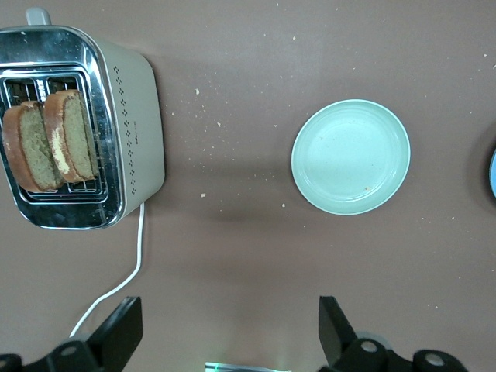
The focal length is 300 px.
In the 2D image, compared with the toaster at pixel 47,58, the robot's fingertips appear lower.
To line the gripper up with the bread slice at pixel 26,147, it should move 24 centimeters left and 9 centimeters up.
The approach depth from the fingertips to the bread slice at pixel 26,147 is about 17 centimeters.
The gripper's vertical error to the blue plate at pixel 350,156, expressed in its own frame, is 9 centimeters up.
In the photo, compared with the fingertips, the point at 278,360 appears lower.
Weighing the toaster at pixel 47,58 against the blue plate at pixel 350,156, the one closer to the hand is the toaster.
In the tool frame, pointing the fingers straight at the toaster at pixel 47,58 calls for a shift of 22 centimeters left and 19 centimeters up.
